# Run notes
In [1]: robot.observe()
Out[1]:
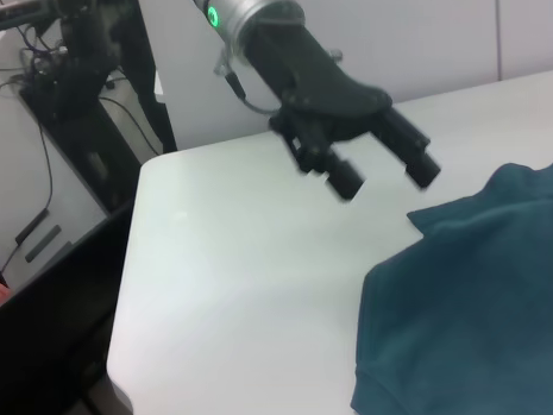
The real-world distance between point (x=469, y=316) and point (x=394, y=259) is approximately 7.5 centimetres.
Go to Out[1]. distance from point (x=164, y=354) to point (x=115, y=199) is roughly 140.4 centimetres
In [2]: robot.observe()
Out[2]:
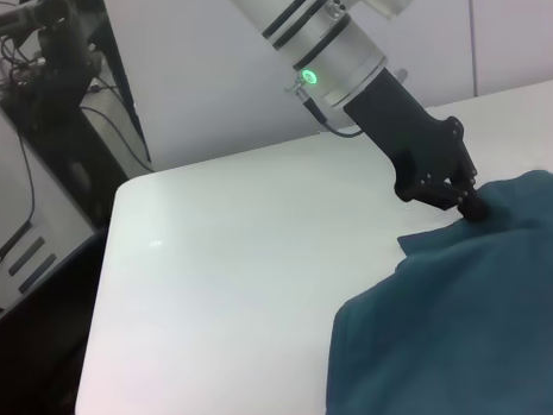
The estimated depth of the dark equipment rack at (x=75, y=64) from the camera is 152.5 centimetres.
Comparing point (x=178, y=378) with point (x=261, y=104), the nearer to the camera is point (x=178, y=378).
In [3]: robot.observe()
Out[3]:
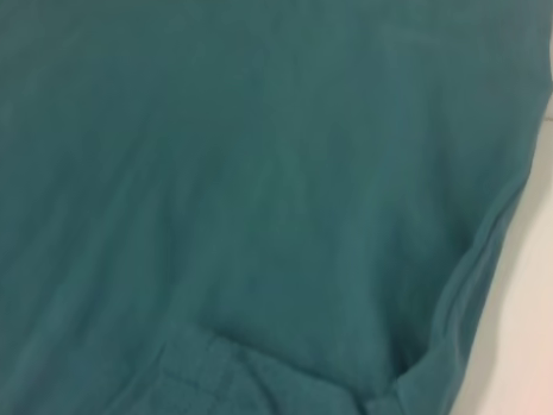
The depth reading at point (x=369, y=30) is 34.0 centimetres.
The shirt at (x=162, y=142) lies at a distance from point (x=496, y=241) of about 13.8 centimetres.
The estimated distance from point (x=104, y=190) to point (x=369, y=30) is 14.7 centimetres.
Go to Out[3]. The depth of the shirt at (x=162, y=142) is 30.0 centimetres.
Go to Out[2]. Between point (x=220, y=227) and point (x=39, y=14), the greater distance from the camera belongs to point (x=39, y=14).
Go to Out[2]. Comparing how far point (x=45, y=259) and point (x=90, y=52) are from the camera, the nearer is point (x=90, y=52).
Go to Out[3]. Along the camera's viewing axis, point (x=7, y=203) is 28.2 centimetres out.
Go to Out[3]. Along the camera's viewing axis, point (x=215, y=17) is 35.4 centimetres out.
